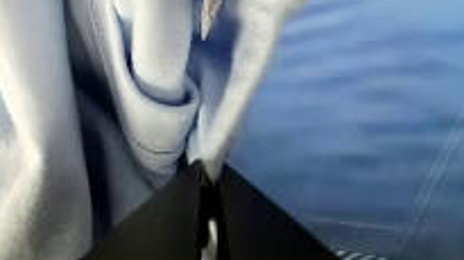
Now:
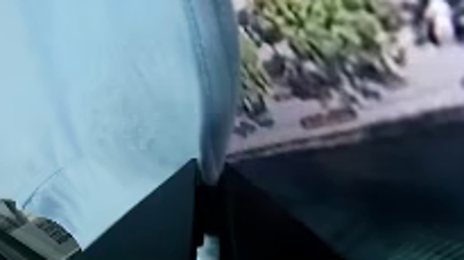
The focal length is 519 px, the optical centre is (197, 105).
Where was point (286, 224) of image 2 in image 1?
on the gripper
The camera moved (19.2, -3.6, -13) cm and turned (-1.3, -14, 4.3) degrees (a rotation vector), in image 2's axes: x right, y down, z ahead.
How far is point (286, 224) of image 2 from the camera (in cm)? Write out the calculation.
Same point in image 1: it moves with the camera, so can't triangulate
Depth: about 14.2 cm
